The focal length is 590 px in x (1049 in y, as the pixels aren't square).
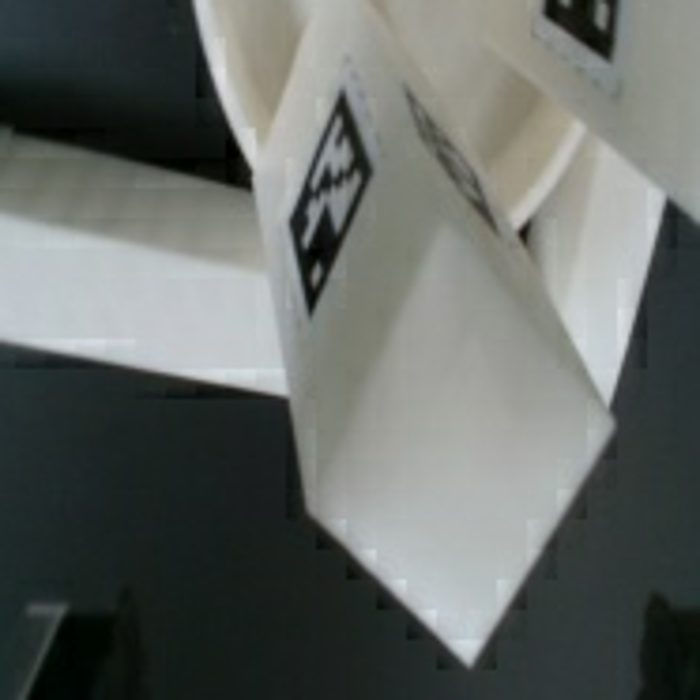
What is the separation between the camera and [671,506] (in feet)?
0.722

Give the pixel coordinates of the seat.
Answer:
(491, 88)

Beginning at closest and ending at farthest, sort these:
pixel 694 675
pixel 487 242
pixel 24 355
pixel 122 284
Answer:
pixel 694 675, pixel 487 242, pixel 122 284, pixel 24 355

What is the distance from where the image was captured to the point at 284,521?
21.1 centimetres

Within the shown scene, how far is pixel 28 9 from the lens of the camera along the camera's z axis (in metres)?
0.157

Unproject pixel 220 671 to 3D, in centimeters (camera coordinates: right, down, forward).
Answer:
(-5.0, 6.9, 23.0)

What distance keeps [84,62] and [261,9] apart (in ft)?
0.173

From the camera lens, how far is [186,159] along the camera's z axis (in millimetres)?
171

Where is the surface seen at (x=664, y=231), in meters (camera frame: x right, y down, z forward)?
(0.099, -0.021, 0.187)

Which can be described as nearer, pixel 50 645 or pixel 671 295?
pixel 50 645

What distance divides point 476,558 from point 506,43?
66mm

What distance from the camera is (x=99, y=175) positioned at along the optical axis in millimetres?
160

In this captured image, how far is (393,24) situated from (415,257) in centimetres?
8.0

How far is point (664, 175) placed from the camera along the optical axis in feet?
0.300

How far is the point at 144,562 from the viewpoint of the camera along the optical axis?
8.37 inches

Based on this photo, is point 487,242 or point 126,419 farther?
point 126,419

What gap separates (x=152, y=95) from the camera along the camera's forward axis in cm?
16.5

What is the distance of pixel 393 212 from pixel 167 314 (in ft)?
0.260
